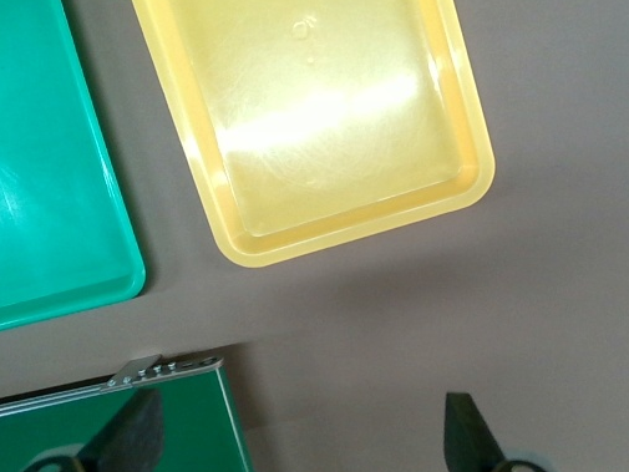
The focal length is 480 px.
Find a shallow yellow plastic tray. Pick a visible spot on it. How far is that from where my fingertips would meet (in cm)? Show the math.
Where the fingertips would meet: at (308, 404), depth ≈ 16.4 cm
Shallow yellow plastic tray: at (308, 46), depth ≈ 44.4 cm
Forward = object depth - fingertip depth = 44.4 - 16.4 = 28.0 cm
Right of the fingertips ≈ -1.9 cm
Down from the fingertips ≈ -22.8 cm
Total distance = √(forward² + right² + down²) = √(28.0² + (-1.9)² + (-22.8)²) = 36.2 cm
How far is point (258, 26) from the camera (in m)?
0.443
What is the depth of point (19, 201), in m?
0.477
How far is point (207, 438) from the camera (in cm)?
43.7
